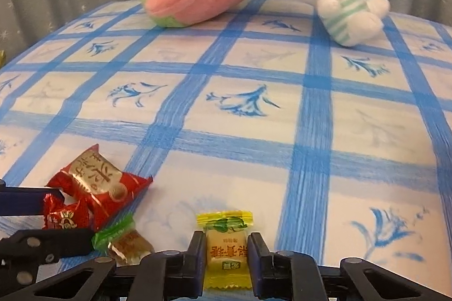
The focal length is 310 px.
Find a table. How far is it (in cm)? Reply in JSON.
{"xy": [228, 144], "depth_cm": 23.4}
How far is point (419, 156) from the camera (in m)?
0.21
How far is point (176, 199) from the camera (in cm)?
20.0
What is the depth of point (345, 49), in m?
0.34
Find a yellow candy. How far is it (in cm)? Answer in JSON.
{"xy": [226, 252], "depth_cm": 13.5}
